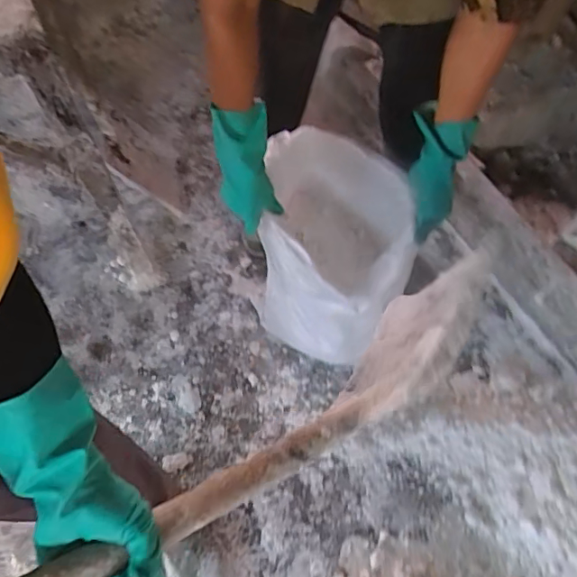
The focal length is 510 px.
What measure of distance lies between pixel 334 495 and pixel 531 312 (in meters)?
0.65

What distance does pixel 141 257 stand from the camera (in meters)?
1.42

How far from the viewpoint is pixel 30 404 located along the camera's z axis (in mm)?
401

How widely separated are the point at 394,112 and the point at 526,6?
0.52 metres

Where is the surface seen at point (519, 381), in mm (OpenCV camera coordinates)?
(556, 224, 1222)

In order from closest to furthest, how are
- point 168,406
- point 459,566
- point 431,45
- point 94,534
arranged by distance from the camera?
point 94,534 → point 431,45 → point 459,566 → point 168,406

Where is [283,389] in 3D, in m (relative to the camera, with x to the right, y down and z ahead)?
(-0.012, 0.253, 1.265)

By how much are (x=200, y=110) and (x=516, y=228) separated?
1122 millimetres

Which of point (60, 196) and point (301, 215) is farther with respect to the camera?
point (60, 196)

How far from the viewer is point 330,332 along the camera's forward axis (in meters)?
1.13

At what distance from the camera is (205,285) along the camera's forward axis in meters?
1.41

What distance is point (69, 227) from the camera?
146.7 cm

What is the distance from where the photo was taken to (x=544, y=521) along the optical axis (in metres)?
1.08

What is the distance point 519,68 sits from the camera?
1.30 metres

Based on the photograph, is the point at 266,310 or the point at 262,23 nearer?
the point at 262,23

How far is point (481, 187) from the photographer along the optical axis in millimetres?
1266

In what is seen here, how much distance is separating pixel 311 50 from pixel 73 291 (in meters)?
0.89

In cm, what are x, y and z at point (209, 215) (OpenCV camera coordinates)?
(-23.7, -21.8, 153.0)

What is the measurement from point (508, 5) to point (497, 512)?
3.225ft

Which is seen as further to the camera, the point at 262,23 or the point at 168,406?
the point at 168,406

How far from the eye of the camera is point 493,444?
1.15m

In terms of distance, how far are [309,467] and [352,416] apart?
2.025 ft

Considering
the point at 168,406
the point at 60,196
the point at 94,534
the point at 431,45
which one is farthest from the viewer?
the point at 60,196
